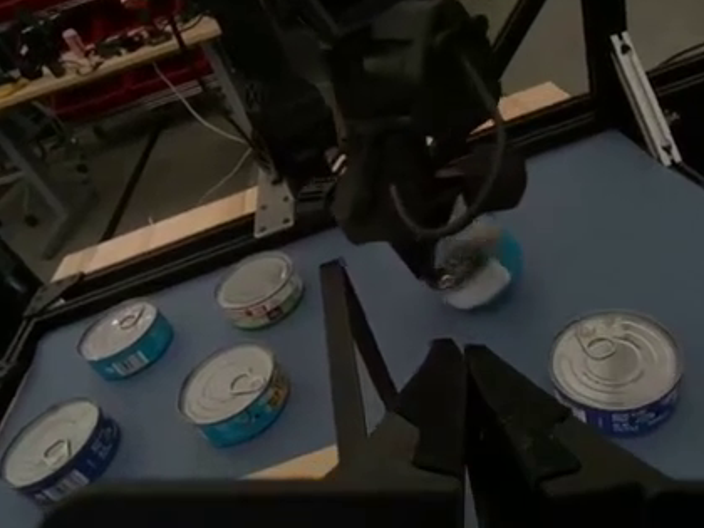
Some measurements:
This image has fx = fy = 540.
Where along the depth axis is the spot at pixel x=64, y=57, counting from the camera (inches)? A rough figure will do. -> 108 in
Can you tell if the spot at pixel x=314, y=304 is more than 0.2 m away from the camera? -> yes
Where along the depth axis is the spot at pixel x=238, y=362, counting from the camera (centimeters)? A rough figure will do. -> 48 cm
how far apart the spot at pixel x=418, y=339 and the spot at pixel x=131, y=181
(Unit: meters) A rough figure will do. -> 3.35 m
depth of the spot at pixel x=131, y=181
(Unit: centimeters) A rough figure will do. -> 346 cm
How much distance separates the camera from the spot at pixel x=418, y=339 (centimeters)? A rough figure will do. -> 46 cm
